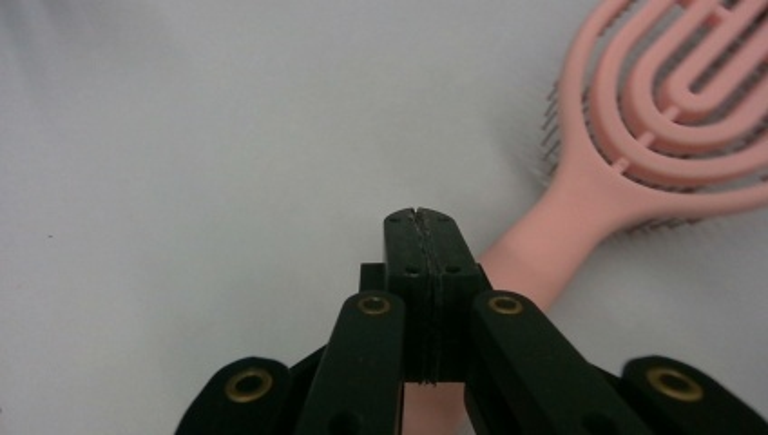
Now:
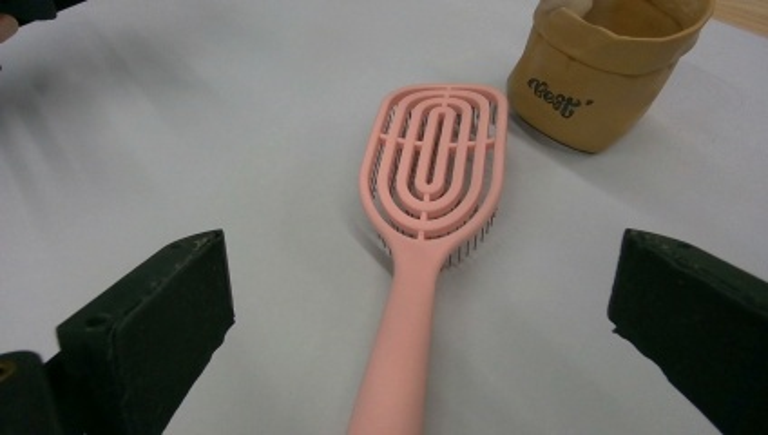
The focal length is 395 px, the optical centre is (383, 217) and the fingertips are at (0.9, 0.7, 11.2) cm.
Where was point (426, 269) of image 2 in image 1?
[597, 216]
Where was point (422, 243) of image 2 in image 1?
[615, 178]
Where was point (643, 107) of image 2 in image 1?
out of view
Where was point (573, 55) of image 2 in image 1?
out of view
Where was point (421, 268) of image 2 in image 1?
[590, 209]
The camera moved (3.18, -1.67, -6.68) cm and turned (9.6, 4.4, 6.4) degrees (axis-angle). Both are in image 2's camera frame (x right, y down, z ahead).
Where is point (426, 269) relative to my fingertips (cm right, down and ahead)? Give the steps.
In image 1: (597, 216)
Lens distortion: small
Corrected for the turn = (597, 216) rotated by (-9.6, -4.4, -6.4) degrees = (563, 260)
Parallax in x = 563 - 426 = 137 px
Pixels from centre = 563 - 383 = 180 px
Depth = (focal length * move right - pixels from centre * move ahead) / parallax = (395 * 3.18 - 180 * (-6.68)) / 137 = (1256.1 - (-1202.4)) / 137 = 2458.5 / 137 = 17.9 cm
Right of the camera = (x - centre x) * depth / focal length = (426 - 383) * 17.9 / 395 = 1.9 cm
Down from the camera = (y - centre y) * depth / focal length = (269 - 217) * 17.9 / 395 = 2.4 cm
Offset = (right, down, depth) - fingertips = (1.9, 2.4, 17.9) - (0.9, 0.7, 11.2) = (1.0, 1.7, 6.7) cm
Would closing now pinch that exact spot? no
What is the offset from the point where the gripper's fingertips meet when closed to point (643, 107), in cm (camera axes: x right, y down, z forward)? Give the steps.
In image 1: out of view, so can't triangulate
Estimated depth: about 21.6 cm
Right of the camera: about 14.4 cm
Down from the camera: about -6.0 cm
Offset = (right, down, depth) - fingertips = (14.4, -6.0, 21.6) - (0.9, 0.7, 11.2) = (13.5, -6.7, 10.4) cm
Would closing now pinch that exact spot? no
